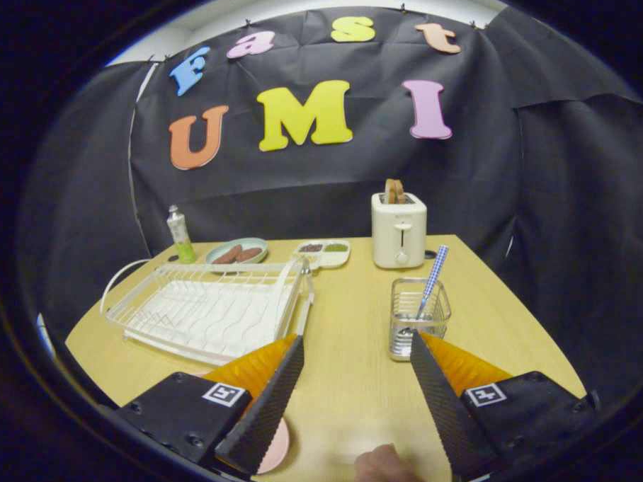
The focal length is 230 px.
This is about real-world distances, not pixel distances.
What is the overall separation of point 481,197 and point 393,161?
1.266 feet

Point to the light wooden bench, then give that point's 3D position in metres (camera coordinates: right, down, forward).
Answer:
(354, 386), at (0.033, 0.217, 0.238)

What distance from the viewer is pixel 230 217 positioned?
0.885 m

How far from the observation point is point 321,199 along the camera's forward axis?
818mm

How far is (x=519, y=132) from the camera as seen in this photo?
0.549 m

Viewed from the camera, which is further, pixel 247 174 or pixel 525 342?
pixel 247 174

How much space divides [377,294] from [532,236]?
0.686m

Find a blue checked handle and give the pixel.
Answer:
(431, 278)

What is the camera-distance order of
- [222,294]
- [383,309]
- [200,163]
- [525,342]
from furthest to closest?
[200,163] → [222,294] → [383,309] → [525,342]

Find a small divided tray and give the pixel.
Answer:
(324, 253)

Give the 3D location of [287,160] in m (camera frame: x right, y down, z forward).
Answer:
(-0.134, -0.334, 0.779)

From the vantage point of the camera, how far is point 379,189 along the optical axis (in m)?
0.775

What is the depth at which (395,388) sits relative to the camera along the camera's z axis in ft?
0.723

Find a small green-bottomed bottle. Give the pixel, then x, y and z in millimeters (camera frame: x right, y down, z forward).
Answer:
(181, 234), at (-455, -28, 632)

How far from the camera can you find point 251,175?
812 millimetres

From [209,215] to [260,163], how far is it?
1.099 ft

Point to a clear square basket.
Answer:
(417, 318)

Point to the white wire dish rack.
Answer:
[209,310]

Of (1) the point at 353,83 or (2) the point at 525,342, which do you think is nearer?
(2) the point at 525,342

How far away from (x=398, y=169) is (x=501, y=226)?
0.518 m

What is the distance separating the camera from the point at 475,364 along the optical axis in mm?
78

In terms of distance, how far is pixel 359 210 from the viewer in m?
0.814

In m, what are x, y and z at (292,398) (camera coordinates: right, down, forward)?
(-0.049, 0.227, 0.223)
